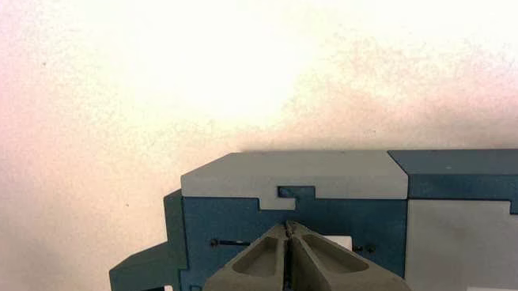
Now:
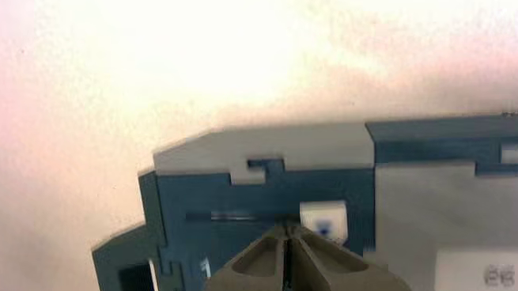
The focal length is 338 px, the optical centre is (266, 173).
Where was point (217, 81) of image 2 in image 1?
[239, 103]
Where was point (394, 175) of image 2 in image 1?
[426, 207]
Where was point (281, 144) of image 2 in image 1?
[310, 171]
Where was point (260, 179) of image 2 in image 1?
[289, 205]
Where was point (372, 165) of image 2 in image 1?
[405, 197]
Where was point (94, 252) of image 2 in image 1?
[111, 271]
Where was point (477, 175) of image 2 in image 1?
[511, 212]
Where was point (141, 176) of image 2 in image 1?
[166, 196]
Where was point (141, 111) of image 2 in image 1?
[160, 129]
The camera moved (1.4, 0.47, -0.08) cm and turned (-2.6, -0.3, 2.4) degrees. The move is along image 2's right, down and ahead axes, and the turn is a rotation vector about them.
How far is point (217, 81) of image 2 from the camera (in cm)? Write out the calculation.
Same point in image 1: (239, 103)
Lens distortion: small
With the camera's turn undone = (239, 103) rotated by (2.6, 0.3, -2.4) degrees = (237, 88)
Parallax in x = 237 - 217 = 20 px
Pixels from centre = 237 - 266 = -29 px
Depth = (focal length × move right - pixels from centre × move ahead) / parallax = (338 × 1.4 - (-29) × (-0.08)) / 20 = (473.2 - 2.32) / 20 = 470.88 / 20 = 23.5 cm
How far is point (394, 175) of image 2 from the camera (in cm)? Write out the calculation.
Same point in image 1: (426, 207)
Lens distortion: small
With the camera's turn undone = (426, 207) rotated by (2.6, 0.3, -2.4) degrees = (429, 185)
Parallax in x = 429 - 394 = 35 px
Pixels from centre = 429 - 266 = 163 px
Depth = (focal length × move right - pixels from centre × move ahead) / parallax = (338 × 1.4 - 163 × (-0.08)) / 35 = (473.2 - (-13.04)) / 35 = 486.24 / 35 = 13.9 cm
